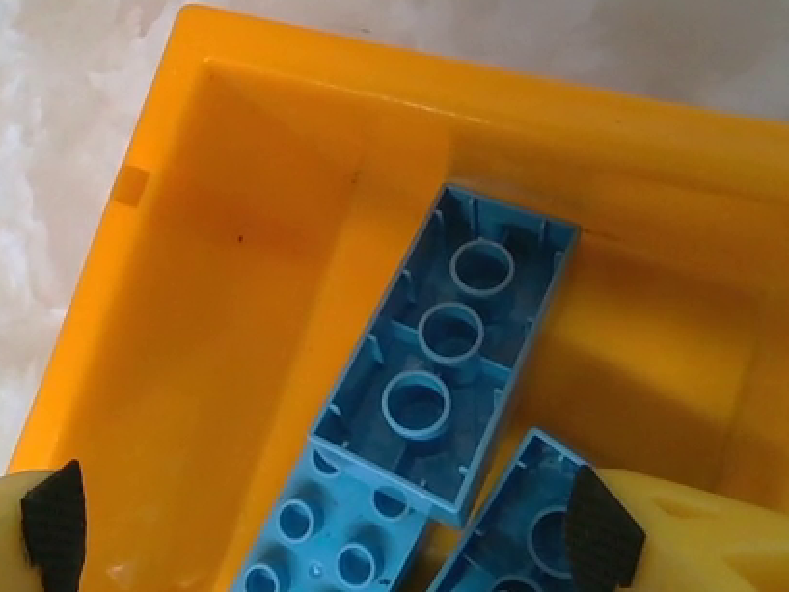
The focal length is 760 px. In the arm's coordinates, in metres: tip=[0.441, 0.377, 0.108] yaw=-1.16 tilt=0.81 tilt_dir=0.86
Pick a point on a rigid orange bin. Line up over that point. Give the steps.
Rigid orange bin: pixel (735, 348)
Where the gripper would land: (446, 479)
Error right in the picture ≈ 0.053 m
Error up in the picture ≈ 0.025 m
Picture right, in the arm's axes = (cos(yaw), sin(yaw)) = (cos(-1.16), sin(-1.16)) = (0.399, -0.917)
Picture up, in the arm's axes = (-sin(yaw), cos(yaw)) = (0.917, 0.399)
Move = error right · picture right + error up · picture up = 0.053 · (0.399, -0.917) + 0.025 · (0.917, 0.399) = (0.044, -0.039) m
New position = tip + move = (0.441, 0.377) + (0.044, -0.039) = (0.485, 0.338) m
Length of the move = √(0.044² + (-0.039)²) = 0.059 m
Lined up to begin with (within 0.02 m)? 0.059 ≥ 0.02, so no
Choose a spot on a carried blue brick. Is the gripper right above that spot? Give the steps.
Carried blue brick: pixel (514, 552)
Where the gripper would land: (446, 479)
Error right in the picture ≈ 0.009 m
Error up in the picture ≈ -0.014 m
Picture right, in the arm's axes = (cos(yaw), sin(yaw)) = (cos(-1.16), sin(-1.16)) = (0.399, -0.917)
Picture up, in the arm's axes = (-sin(yaw), cos(yaw)) = (0.917, 0.399)
Move = error right · picture right + error up · picture up = 0.009 · (0.399, -0.917) + (-0.014) · (0.917, 0.399) = (-0.009, -0.014) m
New position = tip + move = (0.441, 0.377) + (-0.009, -0.014) = (0.432, 0.363) m
Length of the move = √((-0.009)² + (-0.014)²) = 0.017 m
Lined up (within 0.02 m)? 0.017 < 0.02, so yes
